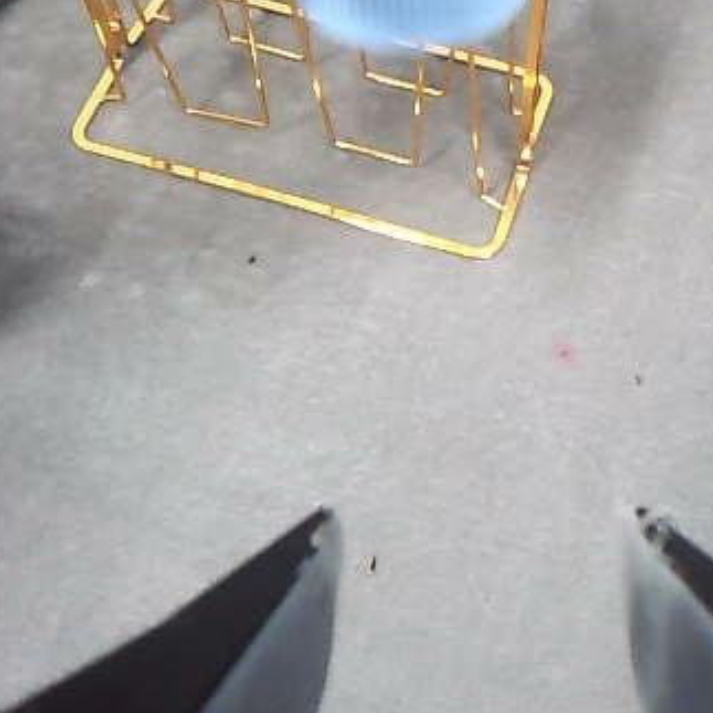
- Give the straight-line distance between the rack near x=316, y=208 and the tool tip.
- 38.3 cm
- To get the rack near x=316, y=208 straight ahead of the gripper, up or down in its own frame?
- down
